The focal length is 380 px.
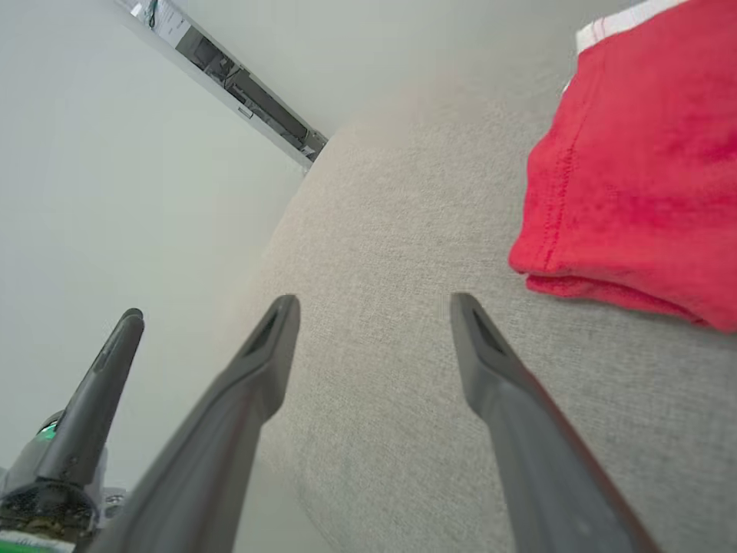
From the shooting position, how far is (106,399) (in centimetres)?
18.4

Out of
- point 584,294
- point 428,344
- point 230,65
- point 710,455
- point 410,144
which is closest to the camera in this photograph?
point 710,455

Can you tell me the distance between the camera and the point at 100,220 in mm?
783

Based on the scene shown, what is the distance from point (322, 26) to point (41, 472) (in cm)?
95.1

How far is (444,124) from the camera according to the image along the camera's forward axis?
1.190 feet

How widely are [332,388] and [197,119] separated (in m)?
0.854

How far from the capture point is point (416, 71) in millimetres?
857

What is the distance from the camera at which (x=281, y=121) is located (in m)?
1.222

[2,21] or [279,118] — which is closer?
[2,21]

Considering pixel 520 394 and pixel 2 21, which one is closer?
pixel 520 394

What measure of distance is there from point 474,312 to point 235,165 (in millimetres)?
974

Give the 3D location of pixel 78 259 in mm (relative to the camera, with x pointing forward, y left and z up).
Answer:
(759, 599, 35)

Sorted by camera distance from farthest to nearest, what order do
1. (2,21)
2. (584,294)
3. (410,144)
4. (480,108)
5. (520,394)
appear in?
(2,21)
(410,144)
(480,108)
(584,294)
(520,394)

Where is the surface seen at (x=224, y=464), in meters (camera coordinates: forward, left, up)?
(0.063, 0.024, -0.032)

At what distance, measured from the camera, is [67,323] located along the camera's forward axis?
0.744m

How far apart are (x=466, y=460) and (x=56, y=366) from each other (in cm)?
86.4

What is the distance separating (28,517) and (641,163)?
0.321 m

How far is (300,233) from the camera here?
0.490 meters

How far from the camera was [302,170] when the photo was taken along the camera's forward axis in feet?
3.486

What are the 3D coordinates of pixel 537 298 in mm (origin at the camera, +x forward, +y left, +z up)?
(205, -90, -12)

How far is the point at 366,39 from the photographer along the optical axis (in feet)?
2.739

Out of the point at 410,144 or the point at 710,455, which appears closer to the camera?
the point at 710,455

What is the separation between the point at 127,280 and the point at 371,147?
65.3cm
